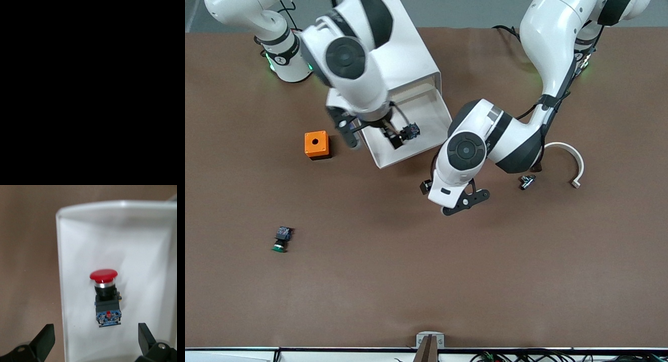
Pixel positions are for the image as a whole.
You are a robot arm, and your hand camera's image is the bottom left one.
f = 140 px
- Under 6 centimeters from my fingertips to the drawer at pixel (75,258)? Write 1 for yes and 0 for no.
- 0
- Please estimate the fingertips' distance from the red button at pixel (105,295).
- about 97 millimeters
